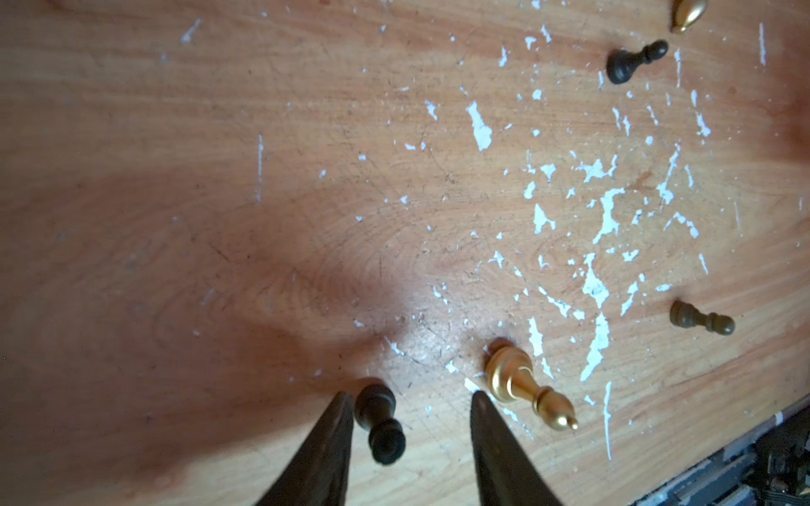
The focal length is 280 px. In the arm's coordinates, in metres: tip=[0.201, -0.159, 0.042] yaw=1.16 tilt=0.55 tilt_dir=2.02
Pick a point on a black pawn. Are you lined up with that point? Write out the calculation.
Black pawn: at (378, 423)
Going straight down, the gripper lands at: (386, 367)
Error right in the image: about -0.008 m
Error up in the image: about -0.012 m
Image right, in the arm's axes = (cos(yaw), sin(yaw)) = (cos(1.16), sin(1.16)) = (0.399, 0.917)
Image up, in the arm's axes = (-sin(yaw), cos(yaw)) = (-0.917, 0.399)
Move = error right * image right + error up * image up = -0.008 * (0.399, 0.917) + (-0.012) * (-0.917, 0.399) = (0.008, -0.012) m
Goal = tip + move = (0.201, -0.159) + (0.008, -0.012) = (0.209, -0.171) m
Length of the move = sqrt(0.008^2 + (-0.012)^2) = 0.014 m
Lined up (within 0.02 m)? 0.014 < 0.02, so yes
